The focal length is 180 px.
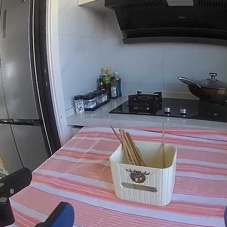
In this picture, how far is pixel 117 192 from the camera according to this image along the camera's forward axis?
0.47 meters

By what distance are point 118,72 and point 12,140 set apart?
1.05 metres

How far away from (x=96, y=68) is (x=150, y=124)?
72.4cm

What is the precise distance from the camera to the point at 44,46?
92.7cm

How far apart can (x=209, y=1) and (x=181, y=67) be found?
0.56m

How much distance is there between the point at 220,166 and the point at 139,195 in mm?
328

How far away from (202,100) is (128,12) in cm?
76.2

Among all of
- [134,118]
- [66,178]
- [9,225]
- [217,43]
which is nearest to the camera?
[9,225]

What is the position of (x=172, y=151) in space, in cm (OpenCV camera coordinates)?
(16.0, 10.3, 47.1)

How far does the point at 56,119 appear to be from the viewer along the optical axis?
1.04 meters

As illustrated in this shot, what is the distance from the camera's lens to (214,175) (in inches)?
19.65

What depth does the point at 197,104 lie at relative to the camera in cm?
110.3

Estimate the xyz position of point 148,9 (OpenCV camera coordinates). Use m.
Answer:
(0.187, -0.696, 1.053)

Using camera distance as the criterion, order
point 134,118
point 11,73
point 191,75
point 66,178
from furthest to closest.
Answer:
1. point 191,75
2. point 11,73
3. point 134,118
4. point 66,178

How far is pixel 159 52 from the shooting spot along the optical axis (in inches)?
51.61

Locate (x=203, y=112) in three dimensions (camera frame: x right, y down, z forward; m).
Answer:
(0.497, -0.019, 0.936)

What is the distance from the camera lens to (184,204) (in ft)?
1.33

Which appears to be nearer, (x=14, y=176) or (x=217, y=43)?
(x=14, y=176)

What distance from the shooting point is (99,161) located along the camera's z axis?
671mm

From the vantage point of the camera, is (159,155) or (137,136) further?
(137,136)

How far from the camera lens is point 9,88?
119.6 cm

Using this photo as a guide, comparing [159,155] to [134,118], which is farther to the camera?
[134,118]

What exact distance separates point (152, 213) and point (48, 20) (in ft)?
3.36
